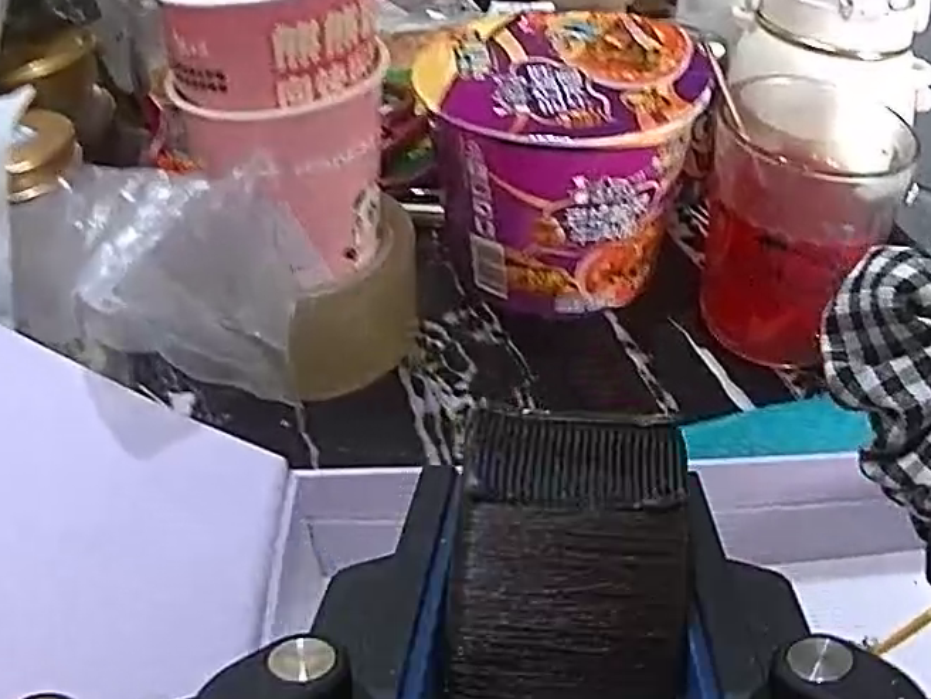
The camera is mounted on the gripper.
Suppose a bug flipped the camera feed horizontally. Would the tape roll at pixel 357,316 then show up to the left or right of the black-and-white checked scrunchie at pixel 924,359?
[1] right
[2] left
1
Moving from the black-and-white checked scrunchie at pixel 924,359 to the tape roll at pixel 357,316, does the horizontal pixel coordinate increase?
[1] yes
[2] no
2
